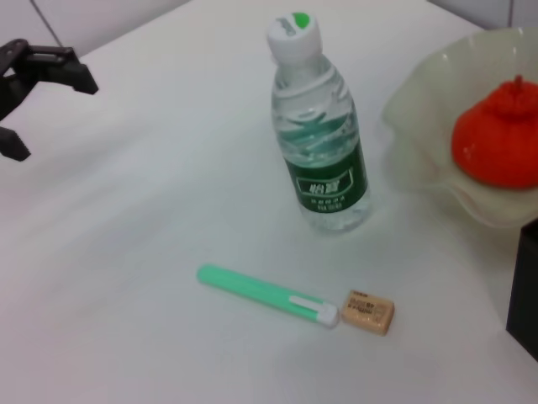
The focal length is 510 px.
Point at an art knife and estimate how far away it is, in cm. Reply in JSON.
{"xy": [261, 295], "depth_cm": 39.2}
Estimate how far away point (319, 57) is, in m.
0.323
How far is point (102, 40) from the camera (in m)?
0.763
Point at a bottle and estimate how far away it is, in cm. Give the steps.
Position in the image: (319, 168)
Opposite edges: (274, 131), (356, 114)
Span in pixels = sqrt((356 - 274)**2 + (131 - 114)**2) = 84 px
Actual span ~ 5.8 cm
Distance = focal length * actual span / span in pixels = 510 * 5.8 / 84 = 35.2 cm
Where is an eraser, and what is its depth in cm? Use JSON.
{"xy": [366, 310], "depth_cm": 35.7}
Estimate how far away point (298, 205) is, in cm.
45.4
